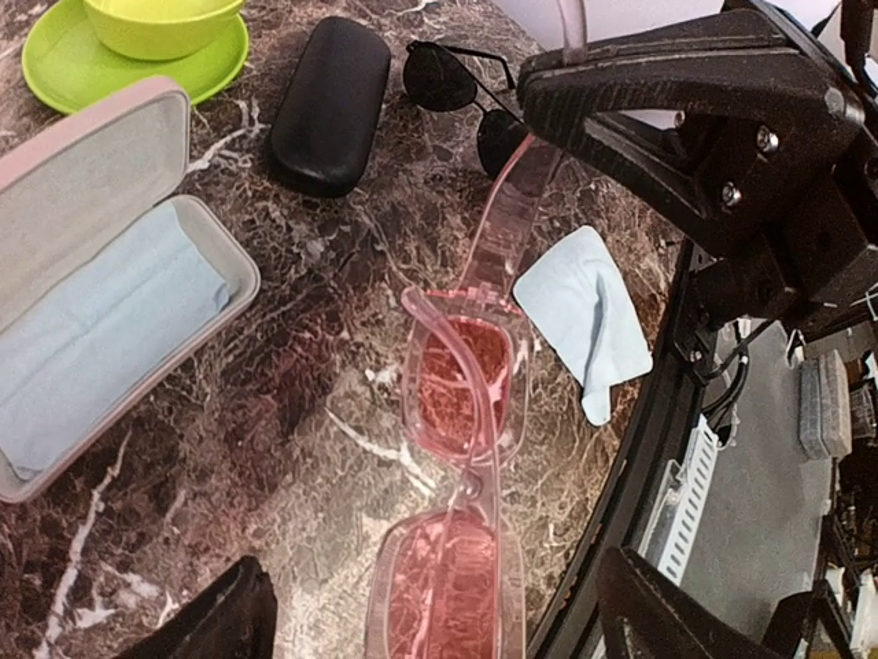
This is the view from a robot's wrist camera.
### does the gripper need to shift right to line up with the black case at column 321, row 133
No.

### does the gripper need to shift right to line up with the green plate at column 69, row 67
No.

### does the gripper need to shift right to line up with the green bowl at column 154, row 30
No.

### does the gripper need to shift right to line up with the light blue cloth at column 120, row 315
No.

### What is the vertical displacement of the black case at column 321, row 133 from the gripper axis in the gripper frame? Reply in plain English.
In the tool frame, the up-or-down offset from the tool line to the black case at column 321, row 133 is 9 cm up.

